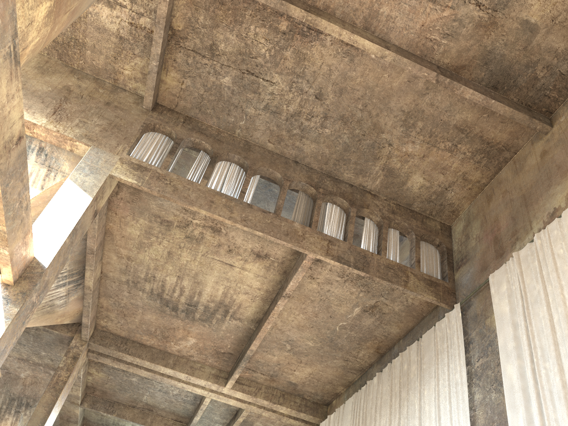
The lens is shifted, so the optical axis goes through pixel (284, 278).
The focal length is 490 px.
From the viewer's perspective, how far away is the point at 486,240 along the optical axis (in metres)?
10.8

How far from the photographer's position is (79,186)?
9291 mm

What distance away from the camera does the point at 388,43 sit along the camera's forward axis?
9.53m

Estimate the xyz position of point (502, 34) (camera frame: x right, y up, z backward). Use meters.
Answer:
(4.10, 4.59, -9.13)

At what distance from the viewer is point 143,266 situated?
41.8ft

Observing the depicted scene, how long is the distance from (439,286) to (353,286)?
2.01m

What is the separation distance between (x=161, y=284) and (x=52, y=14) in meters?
8.00

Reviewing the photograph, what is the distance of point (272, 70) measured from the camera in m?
10.4

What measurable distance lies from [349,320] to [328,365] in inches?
95.8

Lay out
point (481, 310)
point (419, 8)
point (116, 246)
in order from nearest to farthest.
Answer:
point (419, 8)
point (481, 310)
point (116, 246)

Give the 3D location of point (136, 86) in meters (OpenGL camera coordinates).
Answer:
(-3.41, 4.46, -11.29)

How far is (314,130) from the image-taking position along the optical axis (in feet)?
37.3

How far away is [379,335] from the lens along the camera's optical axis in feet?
43.4

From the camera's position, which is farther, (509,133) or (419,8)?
(509,133)

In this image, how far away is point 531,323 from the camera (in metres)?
8.20

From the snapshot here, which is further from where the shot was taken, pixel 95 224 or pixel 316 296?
pixel 316 296

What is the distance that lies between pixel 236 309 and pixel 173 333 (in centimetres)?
272

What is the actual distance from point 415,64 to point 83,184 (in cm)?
681

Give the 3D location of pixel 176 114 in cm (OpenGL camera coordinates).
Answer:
(-254, 388, -1152)

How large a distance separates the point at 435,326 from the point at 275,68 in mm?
6746

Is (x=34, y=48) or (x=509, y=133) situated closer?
(x=34, y=48)

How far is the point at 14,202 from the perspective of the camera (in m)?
6.61

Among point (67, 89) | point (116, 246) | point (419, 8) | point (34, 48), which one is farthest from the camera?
point (116, 246)
